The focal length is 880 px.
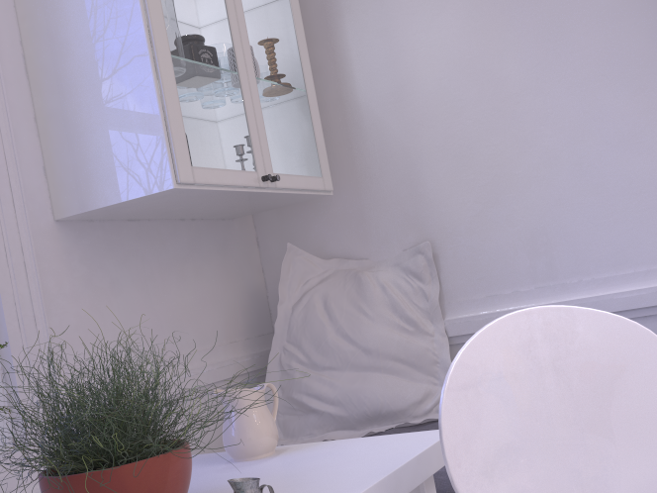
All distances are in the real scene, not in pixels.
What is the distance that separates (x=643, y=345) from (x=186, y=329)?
1600 millimetres

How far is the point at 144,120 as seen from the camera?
2.13 meters

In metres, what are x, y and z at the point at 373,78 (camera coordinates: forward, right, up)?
(2.88, 0.15, 0.55)

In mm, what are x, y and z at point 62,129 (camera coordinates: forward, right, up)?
(2251, -665, 292)

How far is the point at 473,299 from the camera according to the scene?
2.75m

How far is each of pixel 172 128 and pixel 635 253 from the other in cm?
136

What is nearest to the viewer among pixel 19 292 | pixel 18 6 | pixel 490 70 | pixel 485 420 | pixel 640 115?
pixel 485 420

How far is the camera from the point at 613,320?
1.37 metres

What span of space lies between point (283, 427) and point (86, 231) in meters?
0.87

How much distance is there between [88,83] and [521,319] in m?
1.33

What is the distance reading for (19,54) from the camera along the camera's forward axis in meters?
2.29

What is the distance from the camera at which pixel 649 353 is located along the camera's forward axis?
1360 mm

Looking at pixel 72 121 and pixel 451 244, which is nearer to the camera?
pixel 72 121

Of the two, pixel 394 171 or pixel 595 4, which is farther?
pixel 394 171

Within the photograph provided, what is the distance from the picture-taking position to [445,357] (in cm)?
273

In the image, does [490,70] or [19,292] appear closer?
[19,292]

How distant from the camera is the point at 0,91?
7.18 feet

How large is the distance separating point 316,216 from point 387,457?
1.55 m

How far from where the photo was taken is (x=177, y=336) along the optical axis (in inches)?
103

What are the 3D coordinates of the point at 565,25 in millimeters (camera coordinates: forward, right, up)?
(2595, 700, 652)

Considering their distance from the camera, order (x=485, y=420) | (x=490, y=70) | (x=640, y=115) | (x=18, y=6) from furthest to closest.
(x=490, y=70)
(x=640, y=115)
(x=18, y=6)
(x=485, y=420)

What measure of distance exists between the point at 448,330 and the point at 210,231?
833mm

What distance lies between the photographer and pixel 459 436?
124 centimetres
